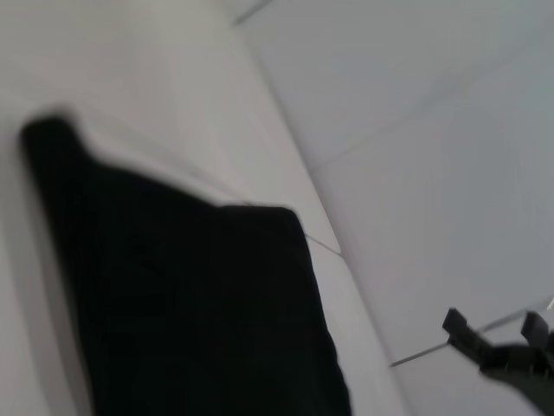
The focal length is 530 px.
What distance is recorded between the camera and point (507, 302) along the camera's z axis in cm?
78.8

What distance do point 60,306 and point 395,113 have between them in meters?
0.77

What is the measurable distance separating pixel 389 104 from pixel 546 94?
24.3cm

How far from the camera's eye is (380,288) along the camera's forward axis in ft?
2.88

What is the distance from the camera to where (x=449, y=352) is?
2.655 feet

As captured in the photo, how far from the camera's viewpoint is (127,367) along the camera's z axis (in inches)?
10.87

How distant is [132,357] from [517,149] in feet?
2.38

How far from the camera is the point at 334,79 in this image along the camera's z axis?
99.6 cm

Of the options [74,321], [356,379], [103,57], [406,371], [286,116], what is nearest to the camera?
[74,321]

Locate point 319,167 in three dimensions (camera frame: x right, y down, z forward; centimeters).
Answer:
(9.0, -8.0, 97.2)

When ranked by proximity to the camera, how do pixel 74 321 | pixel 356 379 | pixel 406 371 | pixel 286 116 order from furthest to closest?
pixel 286 116 → pixel 406 371 → pixel 356 379 → pixel 74 321

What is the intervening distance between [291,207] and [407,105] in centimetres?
32.4

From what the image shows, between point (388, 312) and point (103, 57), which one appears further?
point (388, 312)

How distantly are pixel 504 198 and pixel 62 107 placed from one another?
681 mm

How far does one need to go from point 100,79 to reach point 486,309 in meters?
0.65

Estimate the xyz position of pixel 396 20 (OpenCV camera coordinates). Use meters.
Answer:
(0.227, -0.345, 0.960)

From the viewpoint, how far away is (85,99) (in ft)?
1.26

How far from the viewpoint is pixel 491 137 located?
844 millimetres

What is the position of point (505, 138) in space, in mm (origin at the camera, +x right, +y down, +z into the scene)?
(367, -114, 834)

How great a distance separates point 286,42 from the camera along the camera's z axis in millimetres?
1063

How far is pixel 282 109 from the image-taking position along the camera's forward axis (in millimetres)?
1012

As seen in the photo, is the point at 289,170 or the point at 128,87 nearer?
the point at 128,87
